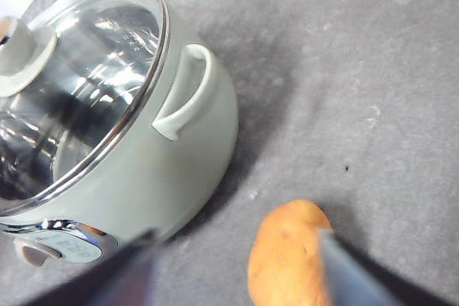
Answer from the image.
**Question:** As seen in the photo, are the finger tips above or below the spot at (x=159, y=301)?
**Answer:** above

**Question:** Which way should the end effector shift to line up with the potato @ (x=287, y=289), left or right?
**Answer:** right

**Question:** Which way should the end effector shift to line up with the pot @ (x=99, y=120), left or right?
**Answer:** left

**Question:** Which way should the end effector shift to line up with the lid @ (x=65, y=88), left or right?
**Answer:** left

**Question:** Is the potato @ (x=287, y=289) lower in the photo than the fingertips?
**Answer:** yes

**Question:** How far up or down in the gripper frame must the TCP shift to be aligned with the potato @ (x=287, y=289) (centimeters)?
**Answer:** 9.2 cm down

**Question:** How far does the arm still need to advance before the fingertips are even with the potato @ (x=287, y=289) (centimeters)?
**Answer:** 8.5 cm

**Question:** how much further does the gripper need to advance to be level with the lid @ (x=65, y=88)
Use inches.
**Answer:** 12.2 in

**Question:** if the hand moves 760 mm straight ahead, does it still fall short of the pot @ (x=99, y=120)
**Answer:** no

